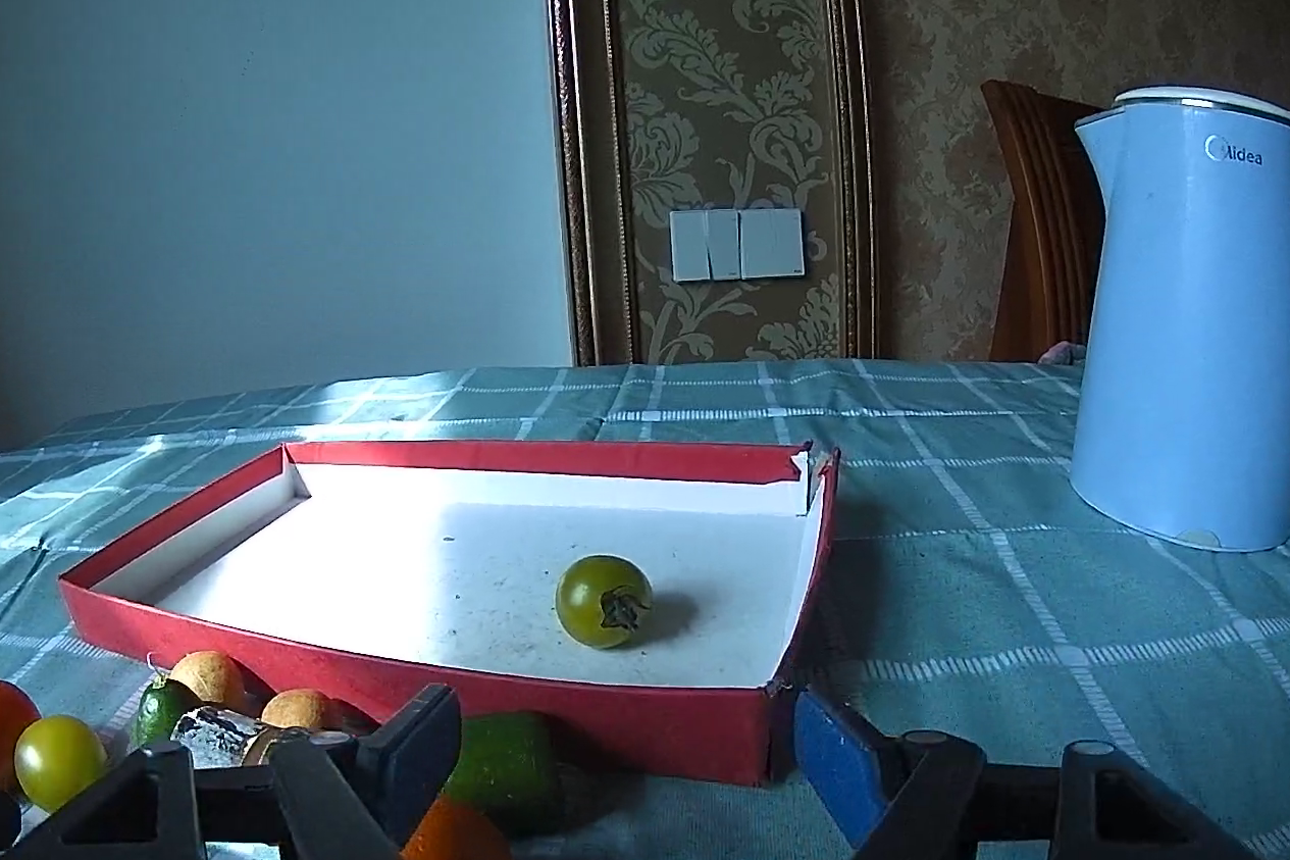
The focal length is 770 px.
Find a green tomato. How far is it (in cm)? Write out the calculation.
Position in the image: (605, 599)
Endpoints: (576, 640), (627, 560)
Span in the image = √((627 - 576)² + (640 - 560)²) = 95 px
Actual span ≈ 3.4 cm
Distance = focal length × actual span / span in the image = 770 × 3.4 / 95 = 27.6 cm
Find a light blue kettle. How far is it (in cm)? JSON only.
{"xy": [1205, 409], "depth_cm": 29.4}
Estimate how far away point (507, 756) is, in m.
0.19
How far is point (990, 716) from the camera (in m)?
0.22
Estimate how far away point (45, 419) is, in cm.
90.3
